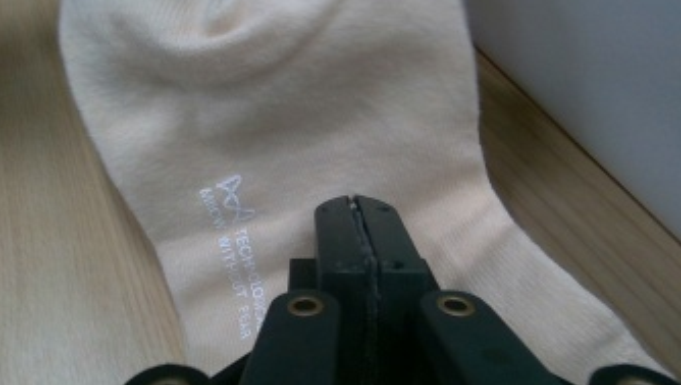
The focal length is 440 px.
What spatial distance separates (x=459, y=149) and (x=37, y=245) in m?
0.122

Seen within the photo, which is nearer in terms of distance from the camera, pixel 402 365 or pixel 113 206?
pixel 402 365

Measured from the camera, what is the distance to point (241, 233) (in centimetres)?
10.2

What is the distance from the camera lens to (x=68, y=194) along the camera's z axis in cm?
13.4

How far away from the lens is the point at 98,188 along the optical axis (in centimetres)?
13.5

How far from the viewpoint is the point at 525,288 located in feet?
0.311

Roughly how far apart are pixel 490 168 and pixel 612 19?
0.140 feet

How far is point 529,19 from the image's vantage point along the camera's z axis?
0.120 meters

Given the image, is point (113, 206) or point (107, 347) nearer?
point (107, 347)

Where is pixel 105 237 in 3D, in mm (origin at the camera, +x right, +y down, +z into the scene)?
(-69, 13, 125)

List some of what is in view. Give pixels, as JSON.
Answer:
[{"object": "flat sock", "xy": [272, 98]}]

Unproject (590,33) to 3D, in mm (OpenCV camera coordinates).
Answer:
(56, -36, 105)

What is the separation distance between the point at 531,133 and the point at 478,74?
28mm

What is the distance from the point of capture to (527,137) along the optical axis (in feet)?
0.436

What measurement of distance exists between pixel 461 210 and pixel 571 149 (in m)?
0.047

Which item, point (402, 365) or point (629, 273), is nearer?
point (402, 365)

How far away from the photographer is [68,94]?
0.523 feet

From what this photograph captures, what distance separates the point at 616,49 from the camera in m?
0.100
